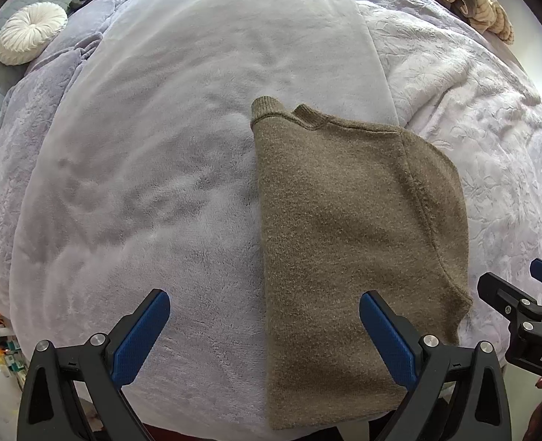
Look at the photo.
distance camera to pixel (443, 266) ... 7 inches
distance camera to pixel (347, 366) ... 6 inches
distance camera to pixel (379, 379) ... 5 inches
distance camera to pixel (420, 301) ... 6 inches
